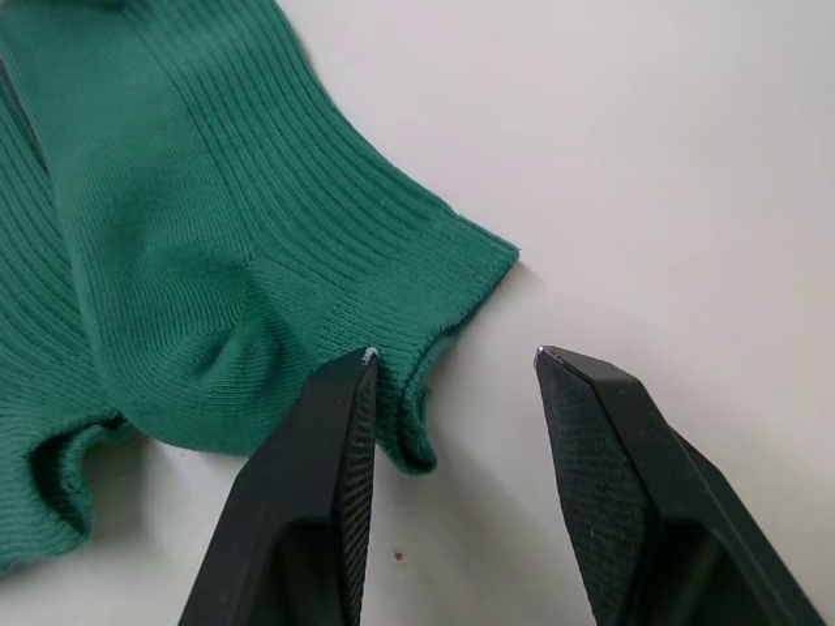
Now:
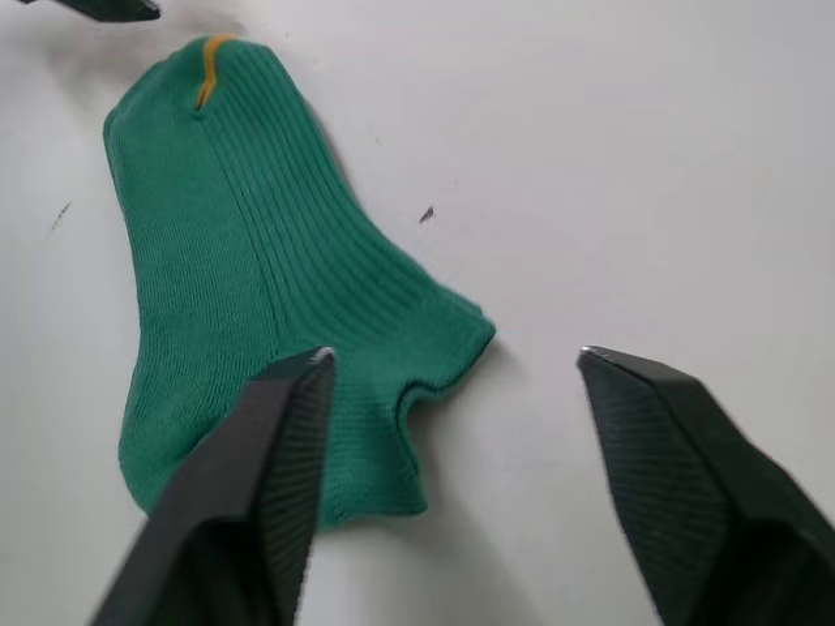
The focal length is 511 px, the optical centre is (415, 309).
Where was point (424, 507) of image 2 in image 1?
moved
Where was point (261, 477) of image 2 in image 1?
on the gripper
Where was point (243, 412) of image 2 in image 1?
on the gripper
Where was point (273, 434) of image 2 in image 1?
on the gripper
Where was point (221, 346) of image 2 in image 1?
moved
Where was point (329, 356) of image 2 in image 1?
on the gripper
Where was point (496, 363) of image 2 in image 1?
moved
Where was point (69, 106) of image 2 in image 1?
out of view
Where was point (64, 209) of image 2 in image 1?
out of view
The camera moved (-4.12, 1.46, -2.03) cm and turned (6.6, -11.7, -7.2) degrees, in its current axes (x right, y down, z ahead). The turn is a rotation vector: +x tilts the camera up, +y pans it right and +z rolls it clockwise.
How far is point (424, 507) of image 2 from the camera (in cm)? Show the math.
In image 1: it moved, so can't triangulate
Depth ≈ 12.5 cm
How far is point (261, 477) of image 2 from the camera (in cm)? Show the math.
In image 1: it moves with the camera, so can't triangulate
Depth ≈ 6.1 cm
